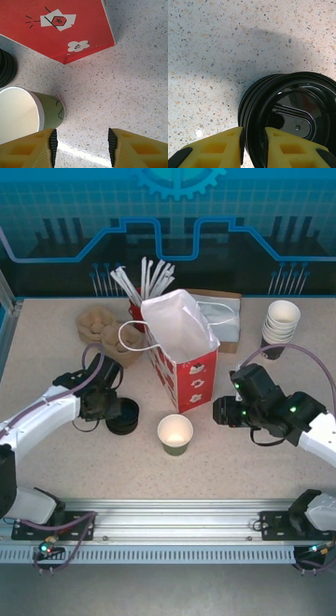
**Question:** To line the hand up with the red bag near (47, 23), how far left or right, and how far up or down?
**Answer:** 3.8 centimetres to the left, then 6.2 centimetres up.

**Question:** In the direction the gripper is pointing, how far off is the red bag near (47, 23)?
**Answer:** 9.8 centimetres.

